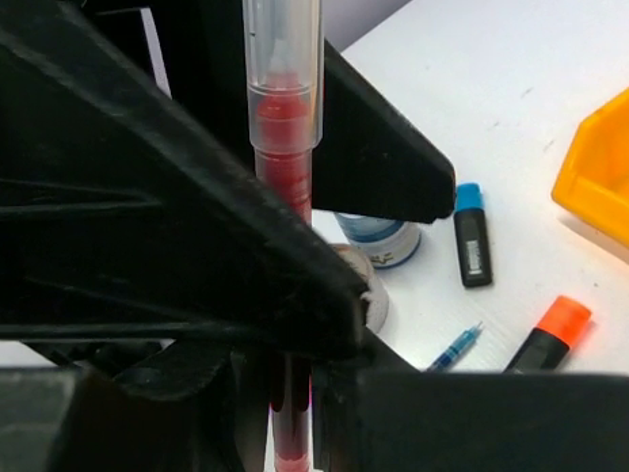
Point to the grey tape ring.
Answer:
[377, 312]

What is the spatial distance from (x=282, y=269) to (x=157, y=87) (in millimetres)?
35

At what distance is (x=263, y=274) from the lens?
78 millimetres

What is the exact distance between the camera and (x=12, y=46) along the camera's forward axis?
7.1 cm

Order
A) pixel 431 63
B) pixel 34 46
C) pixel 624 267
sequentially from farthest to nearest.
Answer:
1. pixel 431 63
2. pixel 624 267
3. pixel 34 46

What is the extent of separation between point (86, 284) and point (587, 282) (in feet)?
1.292

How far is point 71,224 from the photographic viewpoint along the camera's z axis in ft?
0.298

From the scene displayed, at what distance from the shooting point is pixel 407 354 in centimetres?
42.5

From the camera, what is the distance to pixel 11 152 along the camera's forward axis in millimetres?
90

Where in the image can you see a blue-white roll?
(382, 239)

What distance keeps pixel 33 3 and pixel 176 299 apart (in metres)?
0.051

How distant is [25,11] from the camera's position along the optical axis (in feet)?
0.249

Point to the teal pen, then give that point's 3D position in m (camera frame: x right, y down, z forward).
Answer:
[453, 350], at (0.105, 0.086, 0.406)

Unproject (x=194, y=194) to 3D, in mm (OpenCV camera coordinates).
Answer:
(-17, -6, 76)

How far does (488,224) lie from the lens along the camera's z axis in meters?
0.472

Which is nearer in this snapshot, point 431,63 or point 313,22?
point 313,22

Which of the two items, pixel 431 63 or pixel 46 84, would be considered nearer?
pixel 46 84

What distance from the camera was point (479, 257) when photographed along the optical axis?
44.0cm

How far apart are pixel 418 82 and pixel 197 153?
614 mm

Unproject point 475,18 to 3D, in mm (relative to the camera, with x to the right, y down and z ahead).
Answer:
(211, -286, 685)
